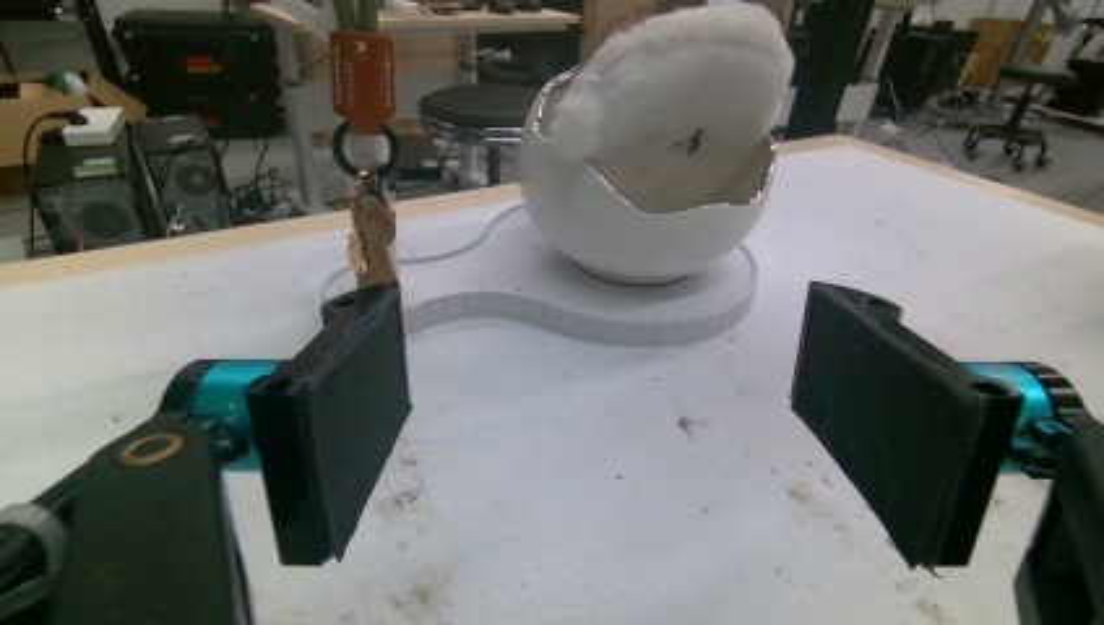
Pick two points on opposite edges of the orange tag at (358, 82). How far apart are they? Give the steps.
Physical span ≈ 2.2 cm
Opposite edges: (333, 84), (391, 81)
Span in pixels = √((391 − 333)² + (84 − 81)²) = 58 px
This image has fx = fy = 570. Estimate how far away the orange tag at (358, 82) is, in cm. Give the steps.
Depth = focal length × physical span ÷ span in pixels = 570 × 2.2 ÷ 58 = 21.6 cm
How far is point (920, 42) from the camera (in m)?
3.526
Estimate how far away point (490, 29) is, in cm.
142.2
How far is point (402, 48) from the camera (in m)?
1.784
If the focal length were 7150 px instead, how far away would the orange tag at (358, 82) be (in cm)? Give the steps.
Depth = focal length × physical span ÷ span in pixels = 7150 × 2.2 ÷ 58 = 271.2 cm
